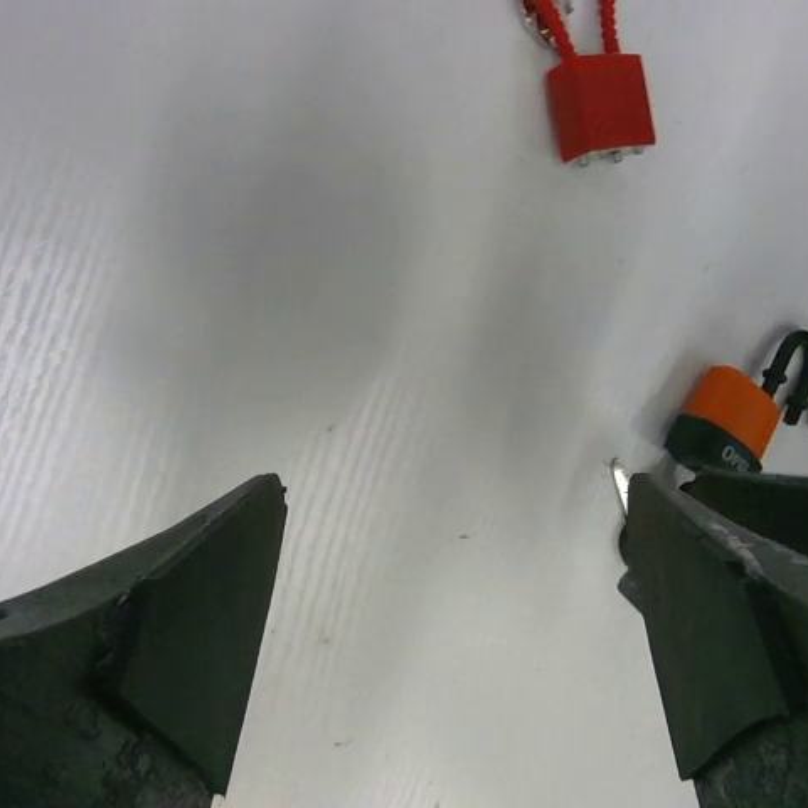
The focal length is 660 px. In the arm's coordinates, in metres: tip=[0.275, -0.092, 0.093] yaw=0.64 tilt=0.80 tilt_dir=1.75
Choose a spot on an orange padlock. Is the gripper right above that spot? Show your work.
Orange padlock: pixel (724, 428)
Where the gripper would land: (354, 420)
Error right in the picture: about 0.147 m
Error up in the picture: about -0.013 m
Picture right, in the arm's axes = (cos(yaw), sin(yaw)) = (cos(0.64), sin(0.64)) = (0.802, 0.597)
Picture up, in the arm's axes = (-sin(yaw), cos(yaw)) = (-0.597, 0.802)
Move = error right * picture right + error up * picture up = 0.147 * (0.802, 0.597) + (-0.013) * (-0.597, 0.802) = (0.126, 0.077) m
Goal = tip + move = (0.275, -0.092) + (0.126, 0.077) = (0.401, -0.015) m
Length of the move = sqrt(0.126^2 + 0.077^2) = 0.148 m
Lined up (within 0.02 m)? 0.148 >= 0.02, so no
